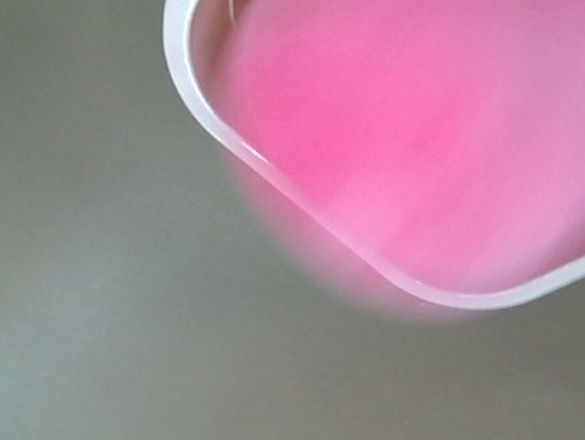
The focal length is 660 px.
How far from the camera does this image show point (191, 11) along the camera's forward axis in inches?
11.07

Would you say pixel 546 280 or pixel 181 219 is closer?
pixel 546 280

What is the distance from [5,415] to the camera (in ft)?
2.984

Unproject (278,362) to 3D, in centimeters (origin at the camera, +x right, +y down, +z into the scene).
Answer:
(-1.4, 14.8, 67.6)

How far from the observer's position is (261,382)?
2.327ft

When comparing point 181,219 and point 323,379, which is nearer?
point 181,219

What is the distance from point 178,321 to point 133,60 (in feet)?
0.948

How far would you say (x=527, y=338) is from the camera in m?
0.564

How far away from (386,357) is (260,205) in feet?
0.676

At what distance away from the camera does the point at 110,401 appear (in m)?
0.815

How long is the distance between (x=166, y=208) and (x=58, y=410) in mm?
444

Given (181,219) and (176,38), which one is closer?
(176,38)

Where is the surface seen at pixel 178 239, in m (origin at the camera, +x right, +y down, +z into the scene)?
(-0.101, 0.018, 0.591)

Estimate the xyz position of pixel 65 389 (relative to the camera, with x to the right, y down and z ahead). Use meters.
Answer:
(-0.286, 0.215, 0.822)

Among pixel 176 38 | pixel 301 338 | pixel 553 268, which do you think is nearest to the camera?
pixel 176 38

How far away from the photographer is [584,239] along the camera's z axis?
326mm

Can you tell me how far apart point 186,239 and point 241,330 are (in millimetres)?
122

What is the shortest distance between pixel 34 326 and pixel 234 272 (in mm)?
285

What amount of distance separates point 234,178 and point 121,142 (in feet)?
0.307

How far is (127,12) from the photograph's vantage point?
1.503 ft

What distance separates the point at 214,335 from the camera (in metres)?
0.673

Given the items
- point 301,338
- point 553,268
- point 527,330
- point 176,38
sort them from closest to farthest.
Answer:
1. point 176,38
2. point 553,268
3. point 527,330
4. point 301,338

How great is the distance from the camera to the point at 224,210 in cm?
55.5
